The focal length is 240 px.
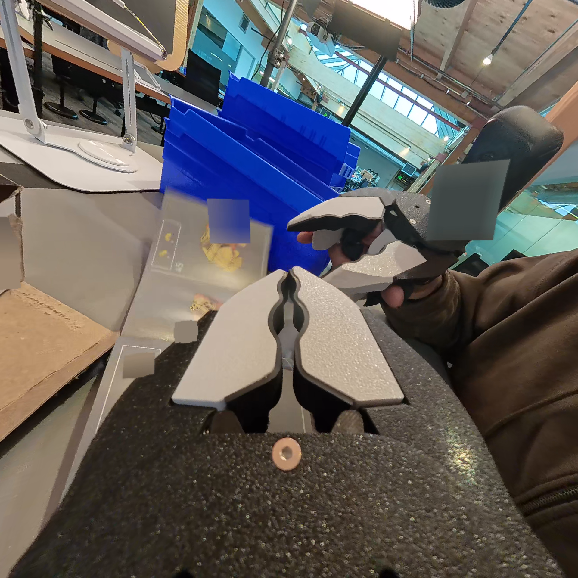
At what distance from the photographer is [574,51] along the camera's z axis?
9.767ft

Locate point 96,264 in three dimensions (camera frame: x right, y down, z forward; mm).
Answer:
(-173, -22, 218)

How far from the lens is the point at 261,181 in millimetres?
316

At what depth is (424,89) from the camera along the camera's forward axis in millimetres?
4987

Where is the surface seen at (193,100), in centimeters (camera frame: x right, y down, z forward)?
(-97.1, -191.1, 245.7)

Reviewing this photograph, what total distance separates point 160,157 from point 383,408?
604mm

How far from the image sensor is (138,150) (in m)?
0.453

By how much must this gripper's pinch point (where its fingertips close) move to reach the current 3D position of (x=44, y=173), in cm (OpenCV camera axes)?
(-27.1, -11.8, 12.5)

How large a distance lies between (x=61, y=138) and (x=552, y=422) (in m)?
0.669

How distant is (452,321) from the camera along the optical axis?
35.3cm

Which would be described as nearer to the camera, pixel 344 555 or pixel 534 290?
pixel 344 555

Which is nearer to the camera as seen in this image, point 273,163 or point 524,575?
point 524,575

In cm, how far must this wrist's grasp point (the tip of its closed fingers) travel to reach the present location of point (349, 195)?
11.4

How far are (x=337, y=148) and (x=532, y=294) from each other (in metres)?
0.385

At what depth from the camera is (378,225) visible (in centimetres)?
22.9

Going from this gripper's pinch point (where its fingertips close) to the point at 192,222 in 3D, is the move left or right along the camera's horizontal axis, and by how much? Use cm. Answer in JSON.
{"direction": "left", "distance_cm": 10.9}

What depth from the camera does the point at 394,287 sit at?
0.188m

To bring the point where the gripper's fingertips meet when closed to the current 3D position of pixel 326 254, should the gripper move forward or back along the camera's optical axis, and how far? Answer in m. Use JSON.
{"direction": "forward", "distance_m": 0.180}

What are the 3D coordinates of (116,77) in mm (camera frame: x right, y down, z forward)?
(-901, -1108, 1270)

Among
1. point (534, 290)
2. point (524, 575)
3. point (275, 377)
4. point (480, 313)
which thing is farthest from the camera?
point (480, 313)

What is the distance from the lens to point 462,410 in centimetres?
6.2

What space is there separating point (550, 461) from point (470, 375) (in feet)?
0.413

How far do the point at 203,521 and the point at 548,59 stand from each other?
513.1cm

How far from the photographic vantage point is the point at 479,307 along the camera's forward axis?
0.355 meters

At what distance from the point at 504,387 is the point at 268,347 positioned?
353mm

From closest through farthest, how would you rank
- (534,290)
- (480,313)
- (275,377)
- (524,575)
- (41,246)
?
(524,575), (275,377), (41,246), (534,290), (480,313)

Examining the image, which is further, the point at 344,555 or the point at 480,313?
the point at 480,313
